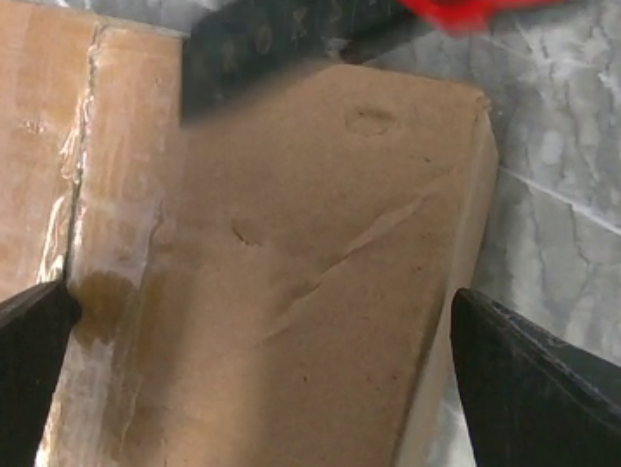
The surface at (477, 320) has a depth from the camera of 0.131m.
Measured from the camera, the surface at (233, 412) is 0.132m away.
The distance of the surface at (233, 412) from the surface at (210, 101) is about 0.061m.
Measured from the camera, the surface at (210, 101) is 0.134m away.
